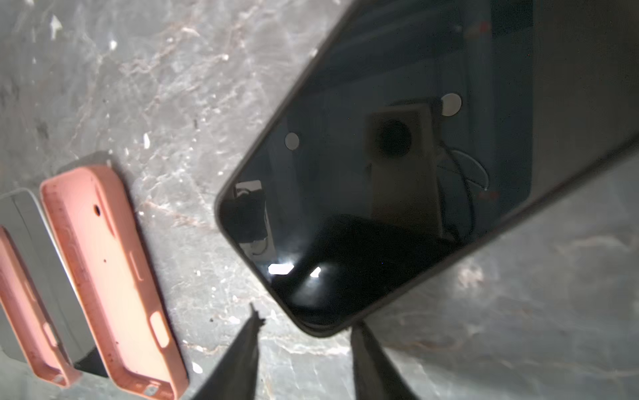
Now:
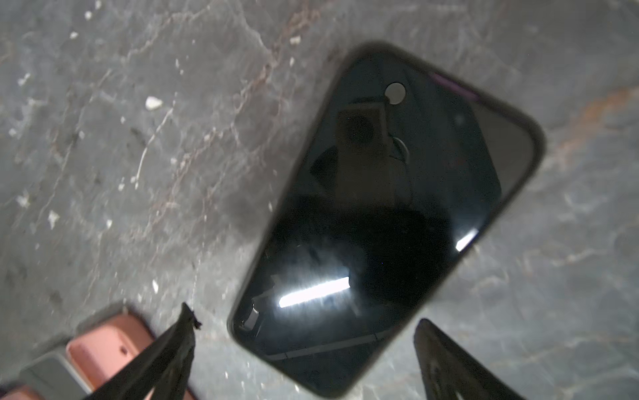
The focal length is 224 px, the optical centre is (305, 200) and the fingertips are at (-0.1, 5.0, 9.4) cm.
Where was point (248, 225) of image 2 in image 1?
[277, 76]
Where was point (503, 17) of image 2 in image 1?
out of view
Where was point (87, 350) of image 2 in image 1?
[60, 199]
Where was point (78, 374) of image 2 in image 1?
[46, 222]
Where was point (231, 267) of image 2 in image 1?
[240, 135]
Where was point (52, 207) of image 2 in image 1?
[56, 11]
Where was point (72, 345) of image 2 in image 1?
[45, 186]
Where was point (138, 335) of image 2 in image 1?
[116, 197]
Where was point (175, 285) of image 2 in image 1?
[168, 145]
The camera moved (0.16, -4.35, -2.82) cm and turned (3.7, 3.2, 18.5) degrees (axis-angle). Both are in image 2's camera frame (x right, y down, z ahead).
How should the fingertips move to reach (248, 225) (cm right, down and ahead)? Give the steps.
Same point in image 1: (277, 76)
Lens distortion: small
Without the rotation = (277, 76) rotated by (-3.7, -3.2, -18.5) degrees = (230, 109)
Parallax in y = 109 - 225 = -116 px
Pixels from centre = 109 - 200 = -91 px
Depth = (focal length · move down - pixels from centre · move ahead) / parallax = (224 · (-4.35) - (-91) · (-2.82)) / (-116) = (-974.4 - 256.62) / (-116) = -1231.02 / (-116) = 10.6 cm
Right of the camera = (x - centre x) · depth / focal length = (248 - 305) · 10.6 / 224 = -2.7 cm
Down from the camera = (y - centre y) · depth / focal length = (225 - 200) · 10.6 / 224 = 1.2 cm
From the fingertips = (right, down, depth) - fingertips = (-2.7, 1.2, 10.6) - (-0.1, 5.0, 9.4) = (-2.6, -3.8, 1.2) cm
Between the fingers? no
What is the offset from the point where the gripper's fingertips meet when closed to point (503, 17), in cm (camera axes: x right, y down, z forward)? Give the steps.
Same point in image 1: out of view, so can't triangulate
Depth ≈ 7.5 cm
Right of the camera ≈ 6.6 cm
Down from the camera ≈ -5.7 cm
From the fingertips = (right, down, depth) - fingertips = (6.6, -5.7, 7.5) - (-0.1, 5.0, 9.4) = (6.7, -10.7, -1.9) cm
Between the fingers? no
